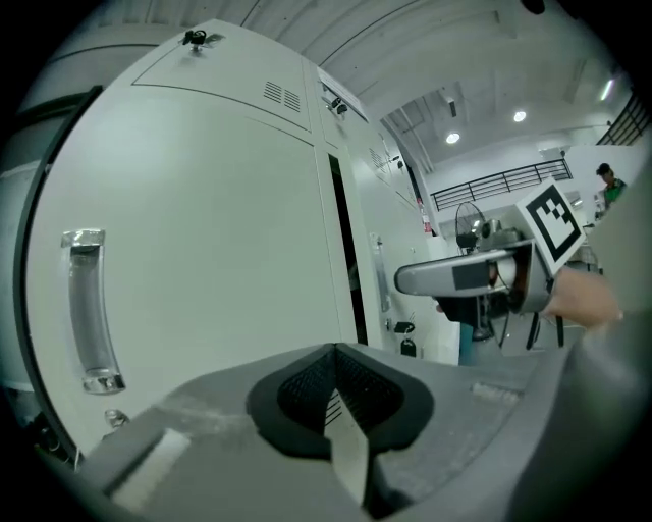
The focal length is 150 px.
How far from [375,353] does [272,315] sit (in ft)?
0.279

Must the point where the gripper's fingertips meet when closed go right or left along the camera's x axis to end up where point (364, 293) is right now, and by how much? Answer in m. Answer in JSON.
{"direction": "right", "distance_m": 0.035}

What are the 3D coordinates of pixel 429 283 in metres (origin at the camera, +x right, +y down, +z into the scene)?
(0.082, 0.015, 0.114)

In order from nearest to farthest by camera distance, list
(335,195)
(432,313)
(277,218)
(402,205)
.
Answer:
(277,218) < (335,195) < (402,205) < (432,313)

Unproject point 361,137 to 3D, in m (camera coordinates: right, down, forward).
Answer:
(0.079, -0.328, 0.322)

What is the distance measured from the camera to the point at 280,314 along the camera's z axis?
127 millimetres

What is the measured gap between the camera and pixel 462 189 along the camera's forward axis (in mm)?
4331

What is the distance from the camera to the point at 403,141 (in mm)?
3644

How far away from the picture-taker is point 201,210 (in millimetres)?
92

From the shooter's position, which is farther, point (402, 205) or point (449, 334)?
point (449, 334)

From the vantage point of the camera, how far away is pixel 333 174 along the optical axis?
0.703ft

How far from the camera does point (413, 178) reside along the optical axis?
455.5 cm

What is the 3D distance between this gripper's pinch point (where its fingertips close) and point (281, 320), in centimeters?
5.3

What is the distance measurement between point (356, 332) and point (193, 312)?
17.6cm

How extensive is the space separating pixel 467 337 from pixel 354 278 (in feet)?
5.250

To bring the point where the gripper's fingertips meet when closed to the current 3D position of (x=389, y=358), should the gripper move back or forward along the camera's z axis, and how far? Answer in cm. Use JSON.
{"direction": "back", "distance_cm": 3.1}

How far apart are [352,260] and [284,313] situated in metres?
0.116

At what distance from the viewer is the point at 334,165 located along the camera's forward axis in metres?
0.221

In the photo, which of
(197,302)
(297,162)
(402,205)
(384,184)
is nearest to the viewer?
(197,302)

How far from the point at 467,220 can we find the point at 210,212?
670.2 cm

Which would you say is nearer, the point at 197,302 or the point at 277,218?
the point at 197,302

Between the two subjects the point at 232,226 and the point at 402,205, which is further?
the point at 402,205

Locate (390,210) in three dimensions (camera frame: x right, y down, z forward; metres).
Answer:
(0.136, -0.124, 0.322)

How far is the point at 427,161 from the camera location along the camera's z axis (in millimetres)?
4602

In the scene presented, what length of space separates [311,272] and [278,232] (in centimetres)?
5.1

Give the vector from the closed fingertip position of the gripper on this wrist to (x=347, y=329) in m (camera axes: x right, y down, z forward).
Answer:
(0.014, 0.026, 0.071)

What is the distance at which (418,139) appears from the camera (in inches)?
143.56
